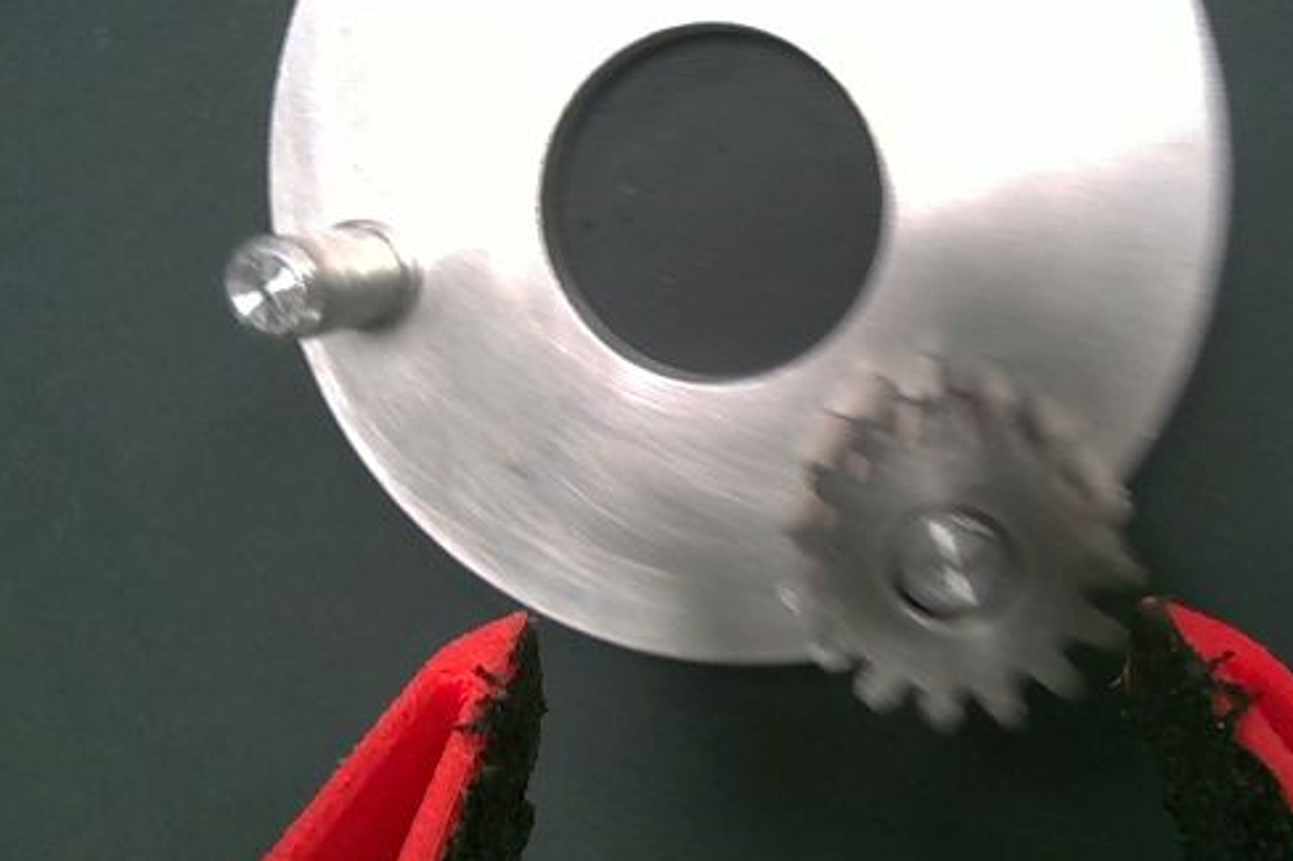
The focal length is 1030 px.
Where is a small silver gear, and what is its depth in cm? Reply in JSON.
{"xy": [960, 528], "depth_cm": 11.7}
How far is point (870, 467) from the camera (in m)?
0.122
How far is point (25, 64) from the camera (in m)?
0.164
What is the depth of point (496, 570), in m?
0.156
